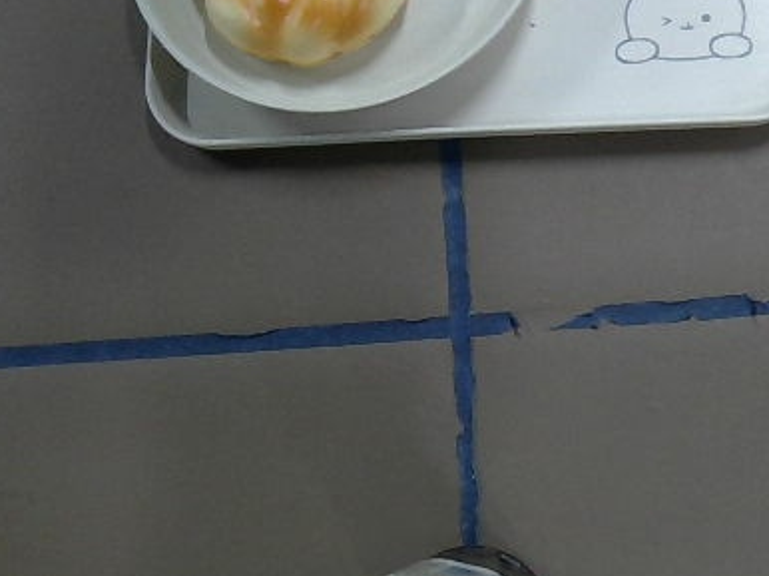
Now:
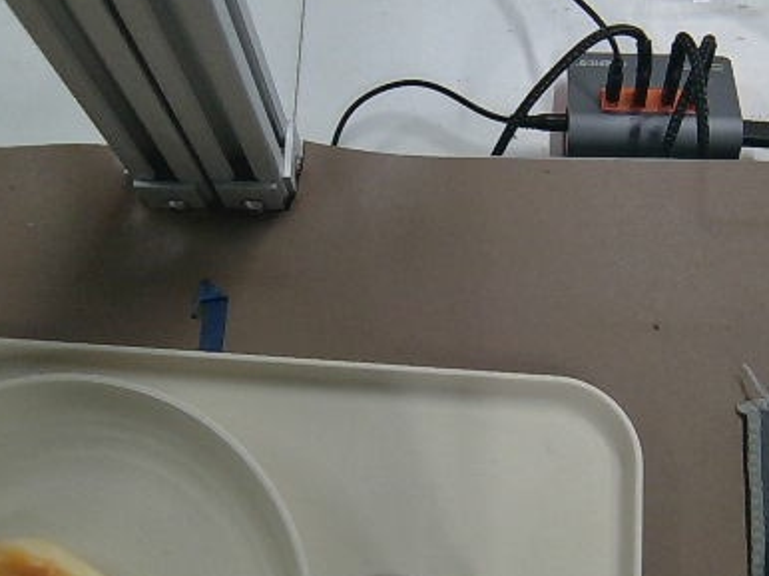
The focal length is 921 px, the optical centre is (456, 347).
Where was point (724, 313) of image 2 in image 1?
out of view
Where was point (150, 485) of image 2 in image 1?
out of view
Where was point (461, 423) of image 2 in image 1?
out of view
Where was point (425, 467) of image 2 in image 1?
out of view
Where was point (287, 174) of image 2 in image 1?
out of view
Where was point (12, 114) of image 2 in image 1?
out of view
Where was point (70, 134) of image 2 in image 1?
out of view
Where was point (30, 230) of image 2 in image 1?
out of view
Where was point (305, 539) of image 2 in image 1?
out of view
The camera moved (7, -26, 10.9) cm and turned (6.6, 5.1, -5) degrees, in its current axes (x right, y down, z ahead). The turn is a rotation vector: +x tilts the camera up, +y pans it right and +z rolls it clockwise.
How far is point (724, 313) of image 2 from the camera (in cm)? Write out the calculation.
Same point in image 1: out of view, so can't triangulate
Depth by eye ≈ 38.7 cm
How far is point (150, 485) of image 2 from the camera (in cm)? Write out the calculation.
Same point in image 1: out of view, so can't triangulate
Depth by eye ≈ 35.8 cm
